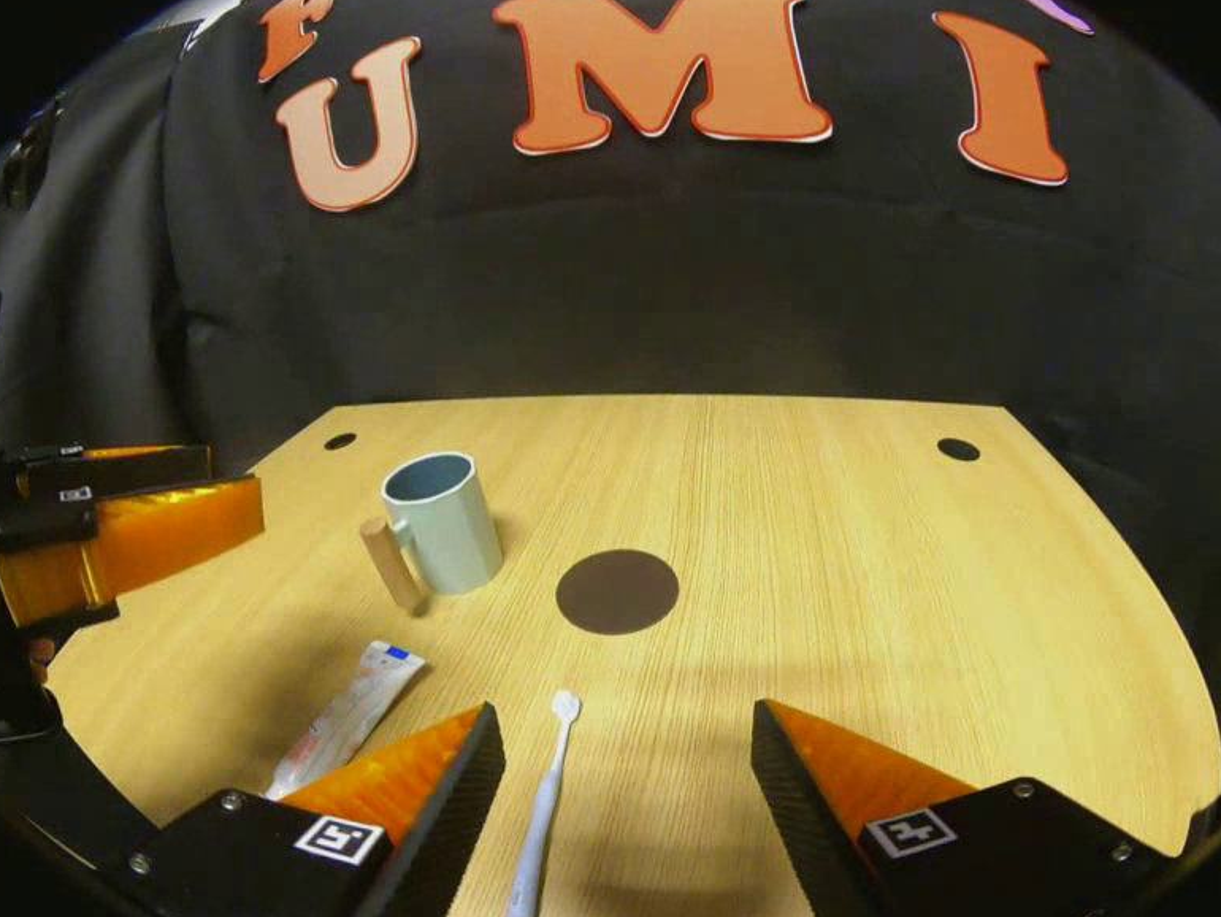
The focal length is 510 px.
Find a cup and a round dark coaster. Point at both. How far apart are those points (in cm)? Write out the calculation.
Cup: at (433, 527), depth ≈ 35.5 cm
Round dark coaster: at (617, 590), depth ≈ 38.9 cm
Difference in the image plane ≈ 14.7 cm
Depth difference = 38.9 - 35.5 = 3.4 cm
Straight-line distance = √(difference in the image plane² + depth difference²) = √(14.7² + 3.4²) = 15.1 cm
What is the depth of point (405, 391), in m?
0.844
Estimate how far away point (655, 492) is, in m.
0.501
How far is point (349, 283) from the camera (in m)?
0.682
